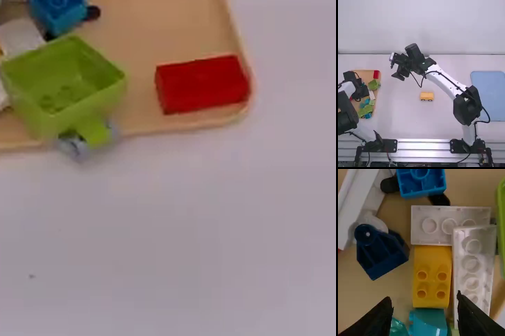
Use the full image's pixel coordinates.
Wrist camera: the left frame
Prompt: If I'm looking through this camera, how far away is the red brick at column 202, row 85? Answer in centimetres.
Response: 39.8 centimetres

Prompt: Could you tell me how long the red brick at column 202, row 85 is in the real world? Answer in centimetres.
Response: 7.0 centimetres

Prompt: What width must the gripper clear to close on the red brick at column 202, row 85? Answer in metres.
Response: 0.036 metres

